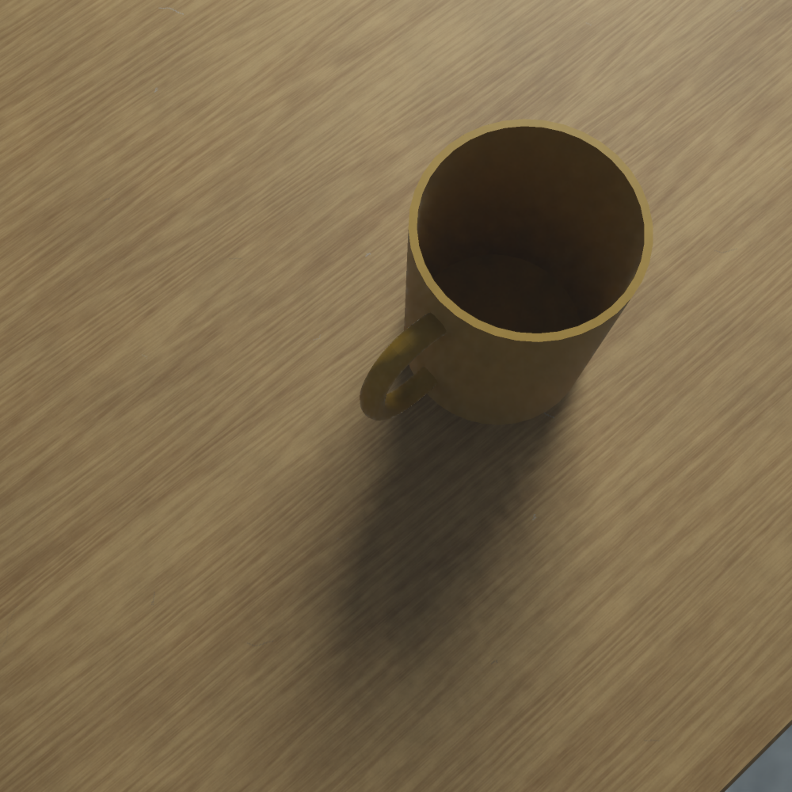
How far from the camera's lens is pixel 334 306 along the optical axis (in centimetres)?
43.4

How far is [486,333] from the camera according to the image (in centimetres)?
31.1

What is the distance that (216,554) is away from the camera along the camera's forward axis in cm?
40.1

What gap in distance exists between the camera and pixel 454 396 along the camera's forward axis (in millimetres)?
395

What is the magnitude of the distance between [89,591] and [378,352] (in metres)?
0.165

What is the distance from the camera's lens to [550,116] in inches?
18.24

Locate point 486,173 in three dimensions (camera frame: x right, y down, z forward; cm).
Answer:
(3.6, -8.8, 36.2)

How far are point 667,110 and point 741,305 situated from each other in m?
0.109

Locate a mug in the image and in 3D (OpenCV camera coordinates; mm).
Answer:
[515,267], at (57, -61, 436)

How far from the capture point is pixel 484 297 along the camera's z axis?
43.1 centimetres

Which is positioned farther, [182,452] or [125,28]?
[125,28]

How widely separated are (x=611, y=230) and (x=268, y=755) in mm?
254

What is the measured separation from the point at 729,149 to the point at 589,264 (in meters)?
0.126

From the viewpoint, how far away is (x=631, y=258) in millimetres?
338

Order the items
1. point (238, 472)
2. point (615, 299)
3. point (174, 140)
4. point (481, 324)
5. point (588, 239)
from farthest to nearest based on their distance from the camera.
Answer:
point (174, 140) → point (238, 472) → point (588, 239) → point (615, 299) → point (481, 324)

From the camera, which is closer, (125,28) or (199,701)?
(199,701)

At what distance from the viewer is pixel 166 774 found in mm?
376

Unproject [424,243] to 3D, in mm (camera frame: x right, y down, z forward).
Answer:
(12, -63, 377)
